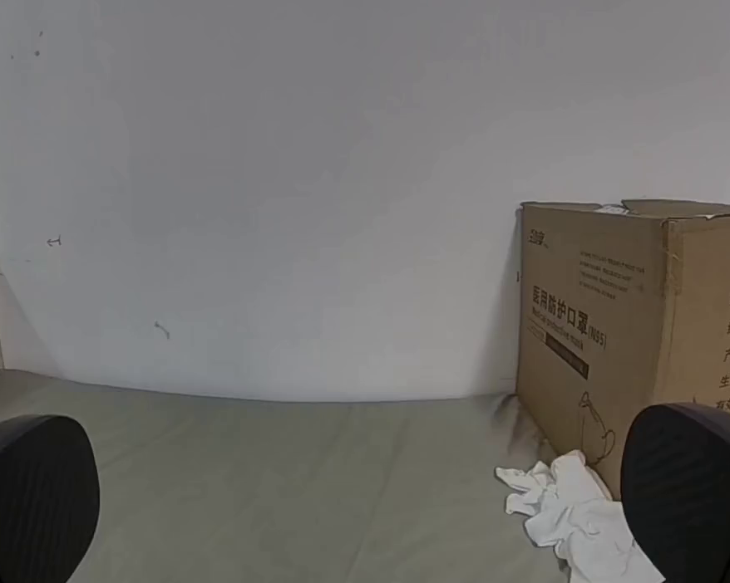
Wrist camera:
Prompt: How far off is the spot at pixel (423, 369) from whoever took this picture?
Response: about 120.4 centimeters

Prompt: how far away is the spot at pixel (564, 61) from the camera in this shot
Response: about 103.3 centimeters

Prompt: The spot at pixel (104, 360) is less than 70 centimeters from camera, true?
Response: no

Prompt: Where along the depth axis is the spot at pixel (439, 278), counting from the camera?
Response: about 115.5 centimeters

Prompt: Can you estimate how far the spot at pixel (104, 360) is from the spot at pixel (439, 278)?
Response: about 93.8 centimeters

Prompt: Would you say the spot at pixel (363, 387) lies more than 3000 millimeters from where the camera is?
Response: no

